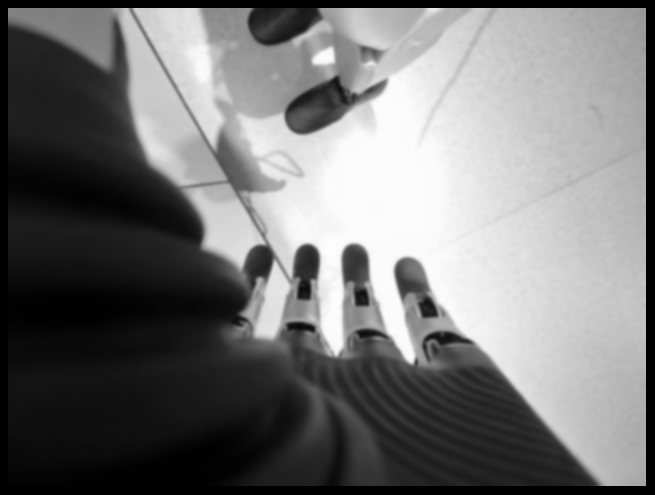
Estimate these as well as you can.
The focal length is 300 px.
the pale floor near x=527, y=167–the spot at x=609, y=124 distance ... 147 mm
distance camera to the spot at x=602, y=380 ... 608 mm
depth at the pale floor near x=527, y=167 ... 515 mm
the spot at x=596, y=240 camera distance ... 539 mm
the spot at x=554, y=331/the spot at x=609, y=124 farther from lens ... The spot at x=554, y=331
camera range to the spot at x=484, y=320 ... 593 mm
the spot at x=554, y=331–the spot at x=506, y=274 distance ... 164 mm
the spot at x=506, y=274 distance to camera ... 567 mm
